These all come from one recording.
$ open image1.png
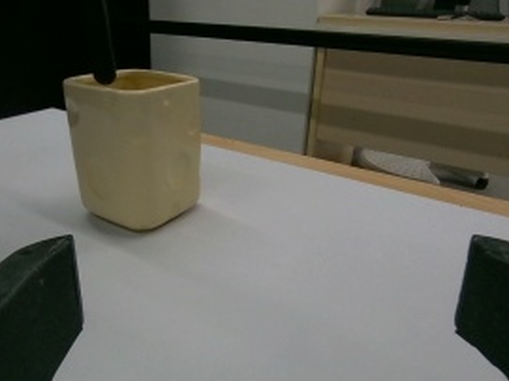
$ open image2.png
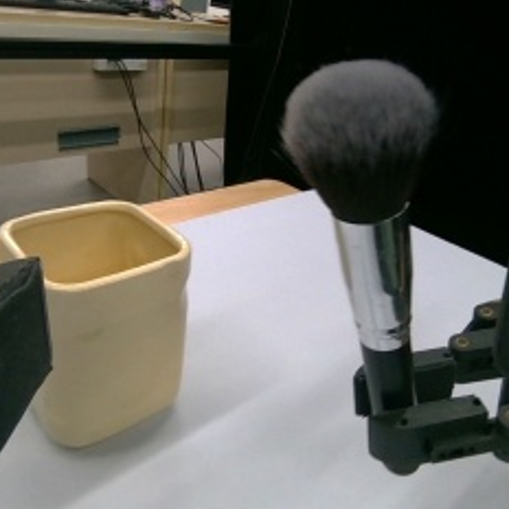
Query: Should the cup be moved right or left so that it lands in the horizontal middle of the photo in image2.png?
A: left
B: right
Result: B
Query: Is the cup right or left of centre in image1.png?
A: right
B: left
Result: B
